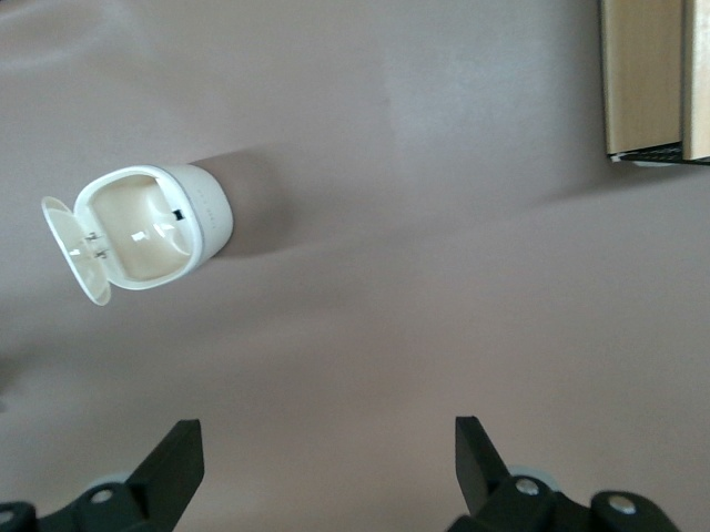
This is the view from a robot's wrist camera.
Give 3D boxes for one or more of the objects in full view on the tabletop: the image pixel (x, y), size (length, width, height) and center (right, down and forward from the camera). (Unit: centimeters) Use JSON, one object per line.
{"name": "white plastic container", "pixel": [140, 227], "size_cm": [12.8, 12.1, 19.6], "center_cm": [-22.7, -5.0, 49.8]}

